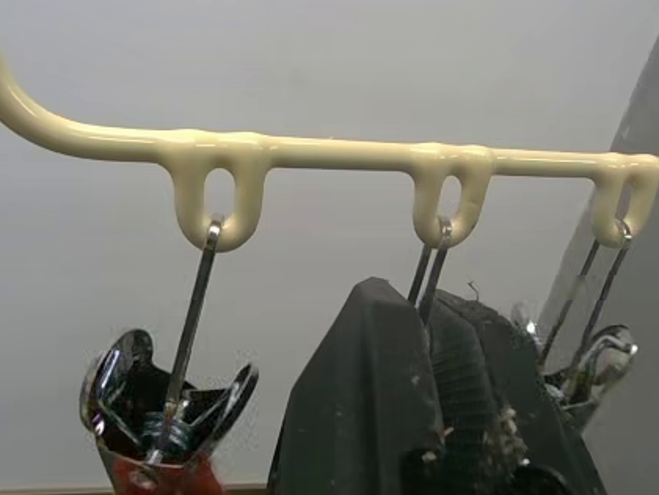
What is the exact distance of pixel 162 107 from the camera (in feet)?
2.25

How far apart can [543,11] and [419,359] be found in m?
0.77

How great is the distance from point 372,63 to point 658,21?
37.9 centimetres

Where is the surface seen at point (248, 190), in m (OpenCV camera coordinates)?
(-0.015, -0.010, 0.116)

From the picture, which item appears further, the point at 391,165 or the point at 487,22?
the point at 487,22

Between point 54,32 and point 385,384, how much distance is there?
67.3 centimetres

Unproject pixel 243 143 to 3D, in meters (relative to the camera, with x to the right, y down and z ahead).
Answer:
(-0.015, -0.018, 0.112)

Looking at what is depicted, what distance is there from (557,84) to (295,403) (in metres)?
0.79

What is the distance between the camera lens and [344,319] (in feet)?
0.28

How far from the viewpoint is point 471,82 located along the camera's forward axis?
0.75 m

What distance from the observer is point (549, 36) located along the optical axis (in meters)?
0.75

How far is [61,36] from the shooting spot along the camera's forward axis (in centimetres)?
64.0

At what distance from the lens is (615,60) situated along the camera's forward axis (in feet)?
2.57

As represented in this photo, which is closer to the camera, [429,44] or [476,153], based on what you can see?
[476,153]

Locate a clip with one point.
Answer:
(163, 407)

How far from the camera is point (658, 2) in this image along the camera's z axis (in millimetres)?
761

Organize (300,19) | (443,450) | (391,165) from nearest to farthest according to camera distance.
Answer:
(443,450) → (391,165) → (300,19)

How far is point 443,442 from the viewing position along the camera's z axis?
67 millimetres
